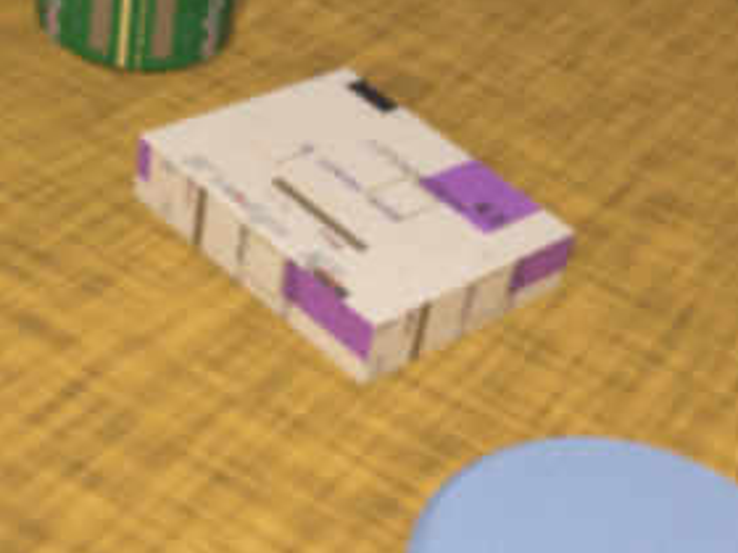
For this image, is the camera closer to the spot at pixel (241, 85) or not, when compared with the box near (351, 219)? No.
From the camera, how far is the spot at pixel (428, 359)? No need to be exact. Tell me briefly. The camera is 0.48 m from the spot at pixel (428, 359).
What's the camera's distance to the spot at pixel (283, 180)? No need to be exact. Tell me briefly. The camera is 0.50 m from the spot at pixel (283, 180).
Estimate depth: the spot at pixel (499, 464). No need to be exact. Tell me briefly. The spot at pixel (499, 464) sits about 0.24 m away.
